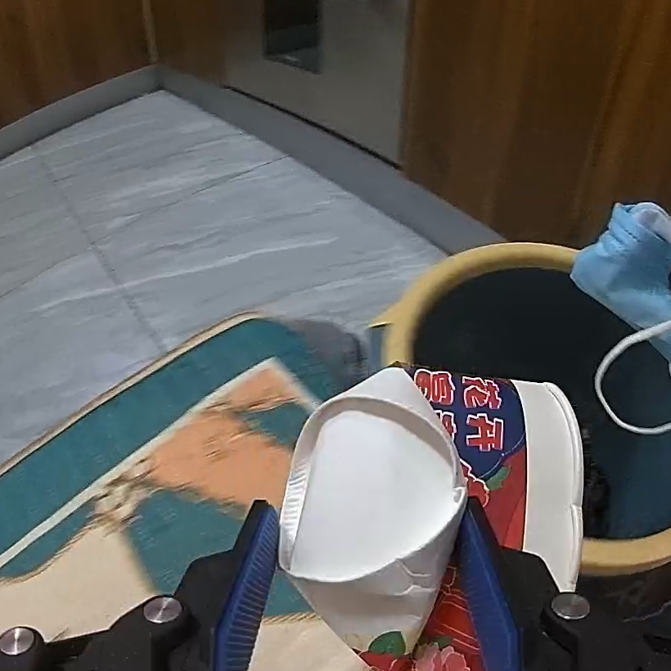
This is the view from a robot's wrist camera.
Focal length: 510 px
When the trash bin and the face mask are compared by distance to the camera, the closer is the face mask.
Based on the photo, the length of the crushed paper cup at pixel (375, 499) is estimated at 6.8 cm.
